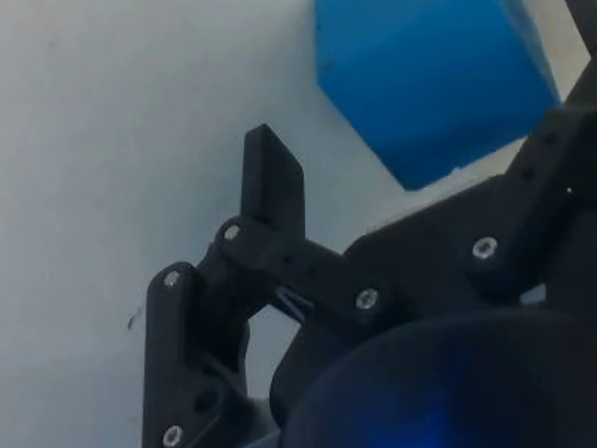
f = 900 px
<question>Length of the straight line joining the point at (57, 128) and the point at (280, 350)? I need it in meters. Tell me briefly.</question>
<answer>Roughly 0.137 meters.</answer>
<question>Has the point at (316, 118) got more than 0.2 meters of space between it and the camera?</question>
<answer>Yes.</answer>
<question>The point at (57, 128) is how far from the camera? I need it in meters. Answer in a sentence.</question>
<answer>The depth is 0.310 meters.</answer>
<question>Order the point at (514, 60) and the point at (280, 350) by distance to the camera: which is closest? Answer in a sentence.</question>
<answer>The point at (514, 60) sits closer.</answer>
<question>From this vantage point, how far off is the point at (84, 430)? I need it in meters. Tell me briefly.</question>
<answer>0.426 meters, roughly.</answer>
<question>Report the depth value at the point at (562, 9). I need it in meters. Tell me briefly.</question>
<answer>Depth: 0.277 meters.</answer>
